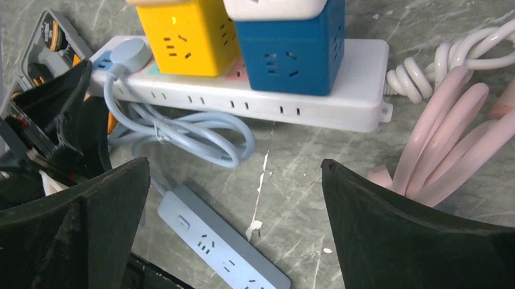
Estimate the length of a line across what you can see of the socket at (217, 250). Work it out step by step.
Physical span ≈ 4.8 cm
Edges: (207, 263), (235, 231)
Span in the image = sqrt((235 - 207)^2 + (263 - 231)^2) = 43 px
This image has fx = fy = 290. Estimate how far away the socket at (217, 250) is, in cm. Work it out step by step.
Distance from the camera = focal length * physical span / span in the image = 290 * 4.8 / 43 = 32.4 cm
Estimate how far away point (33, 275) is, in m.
0.07
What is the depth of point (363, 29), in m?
0.25
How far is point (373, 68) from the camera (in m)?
0.21
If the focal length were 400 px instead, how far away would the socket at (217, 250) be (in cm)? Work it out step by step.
Distance from the camera = focal length * physical span / span in the image = 400 * 4.8 / 43 = 44.7 cm
